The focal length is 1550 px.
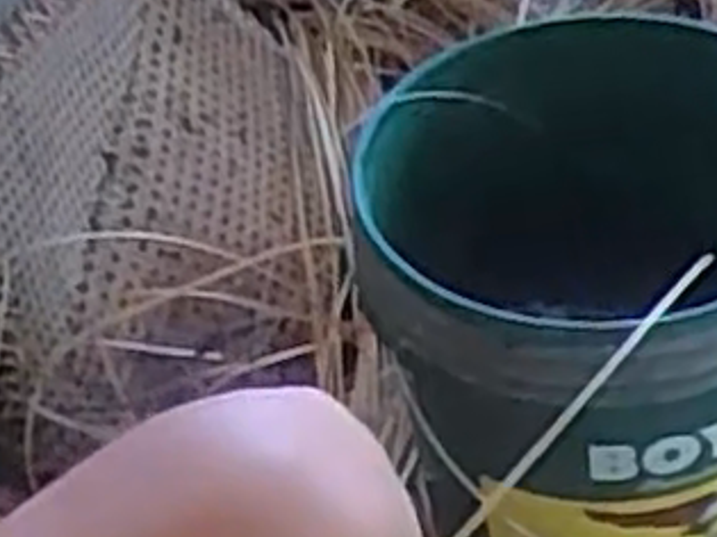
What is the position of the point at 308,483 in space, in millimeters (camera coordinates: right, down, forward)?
(-16, 70, 504)

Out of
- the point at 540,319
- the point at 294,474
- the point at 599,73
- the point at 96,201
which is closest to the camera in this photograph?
the point at 294,474

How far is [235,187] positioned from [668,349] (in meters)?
0.507

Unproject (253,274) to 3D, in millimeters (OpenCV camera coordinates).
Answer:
(-73, 4, 1090)

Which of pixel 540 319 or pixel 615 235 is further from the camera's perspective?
pixel 615 235

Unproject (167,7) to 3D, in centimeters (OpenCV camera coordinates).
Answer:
(-15.5, -21.2, 127.0)

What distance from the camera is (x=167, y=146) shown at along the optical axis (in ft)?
3.921

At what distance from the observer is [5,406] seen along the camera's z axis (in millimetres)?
1022

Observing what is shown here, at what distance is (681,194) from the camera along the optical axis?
39.58 inches

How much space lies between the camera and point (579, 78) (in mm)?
1005

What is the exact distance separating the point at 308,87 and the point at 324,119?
0.037 meters

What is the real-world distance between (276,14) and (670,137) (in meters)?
0.552

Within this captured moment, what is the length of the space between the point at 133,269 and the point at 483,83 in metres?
0.276

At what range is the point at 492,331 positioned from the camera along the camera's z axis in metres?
0.826

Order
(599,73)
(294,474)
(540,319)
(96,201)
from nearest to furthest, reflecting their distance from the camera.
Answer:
1. (294,474)
2. (540,319)
3. (599,73)
4. (96,201)

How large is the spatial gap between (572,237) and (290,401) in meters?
0.512

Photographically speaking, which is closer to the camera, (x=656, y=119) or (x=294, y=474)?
(x=294, y=474)

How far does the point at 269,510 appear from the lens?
497 millimetres

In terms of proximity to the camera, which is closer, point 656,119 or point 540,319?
point 540,319

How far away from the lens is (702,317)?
796mm

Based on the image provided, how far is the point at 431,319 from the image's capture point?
2.802 ft

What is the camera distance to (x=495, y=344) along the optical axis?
0.831 metres

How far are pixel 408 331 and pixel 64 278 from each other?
0.277 metres
